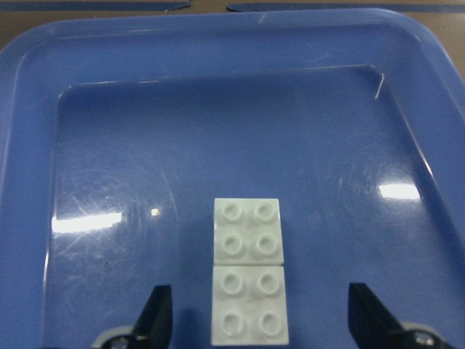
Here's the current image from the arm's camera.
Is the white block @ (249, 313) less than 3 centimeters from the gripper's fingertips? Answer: Yes.
